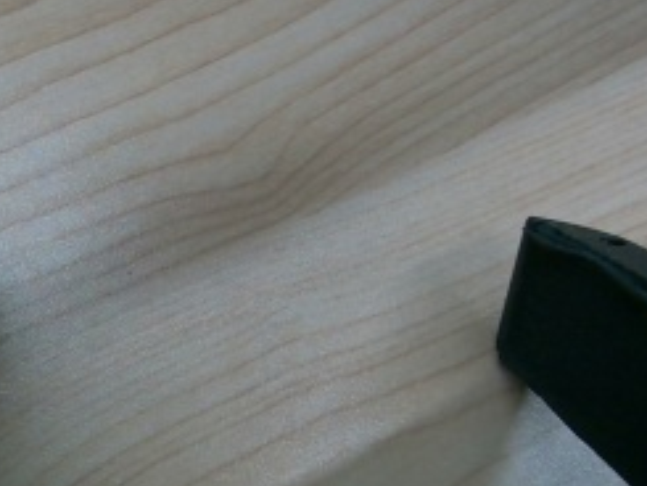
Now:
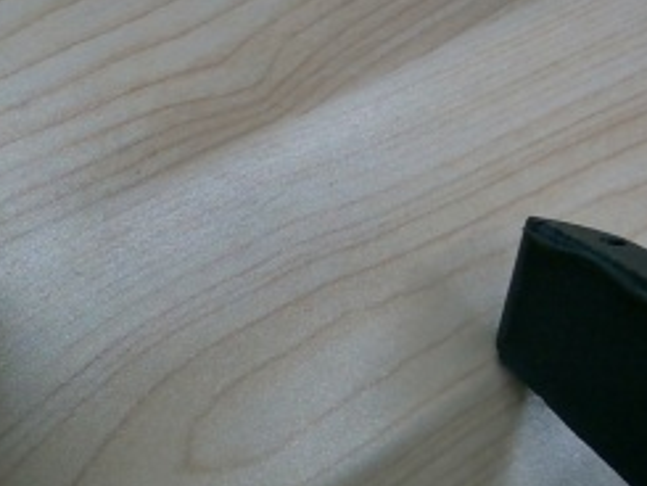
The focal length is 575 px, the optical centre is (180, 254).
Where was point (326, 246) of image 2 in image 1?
[327, 370]
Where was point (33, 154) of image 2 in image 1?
[19, 246]
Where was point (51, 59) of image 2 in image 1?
[46, 137]
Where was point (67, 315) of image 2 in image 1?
[42, 435]
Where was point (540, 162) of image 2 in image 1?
hidden
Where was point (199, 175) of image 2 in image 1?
[195, 280]
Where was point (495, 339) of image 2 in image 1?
on the gripper
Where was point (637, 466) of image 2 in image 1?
on the gripper
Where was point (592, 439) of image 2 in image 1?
on the gripper
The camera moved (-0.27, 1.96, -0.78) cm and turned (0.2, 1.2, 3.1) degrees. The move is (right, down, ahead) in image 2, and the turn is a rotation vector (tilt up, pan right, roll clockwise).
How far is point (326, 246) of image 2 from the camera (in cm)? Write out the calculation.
Same point in image 1: (327, 370)
Lens distortion: small
With the camera's turn undone = (327, 370) rotated by (-0.2, -1.2, -3.1) degrees = (320, 364)
Disparity in y = 364 - 246 = 118 px
Pixels from centre = 364 - 254 = 110 px
Depth = (focal length × move down - pixels from centre × move ahead) / disparity = (575 × 1.96 - 110 × (-0.78)) / 118 = (1127 - (-85.8)) / 118 = 1212.8 / 118 = 10.3 cm
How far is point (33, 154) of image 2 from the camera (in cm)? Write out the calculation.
Same point in image 1: (19, 246)
Lens distortion: small
With the camera's turn undone = (19, 246) rotated by (-0.2, -1.2, -3.1) degrees = (6, 257)
Disparity in y = 257 - 154 = 103 px
Pixels from centre = 257 - 254 = 3 px
Depth = (focal length × move down - pixels from centre × move ahead) / disparity = (575 × 1.96 - 3 × (-0.78)) / 103 = (1127 - (-2.34)) / 103 = 1129.34 / 103 = 11.0 cm
